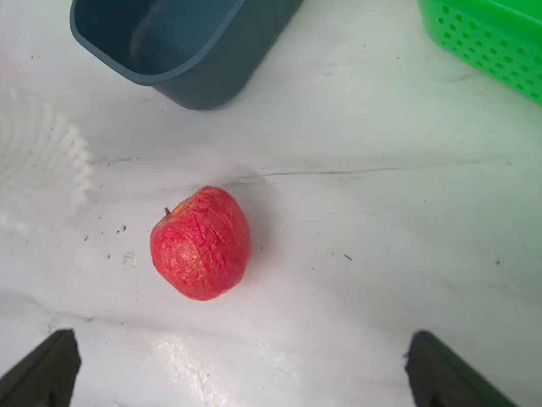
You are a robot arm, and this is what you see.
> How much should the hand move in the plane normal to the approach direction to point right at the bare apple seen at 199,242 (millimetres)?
left 23 millimetres, then down 27 millimetres
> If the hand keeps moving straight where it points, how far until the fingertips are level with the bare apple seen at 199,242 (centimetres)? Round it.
8 centimetres
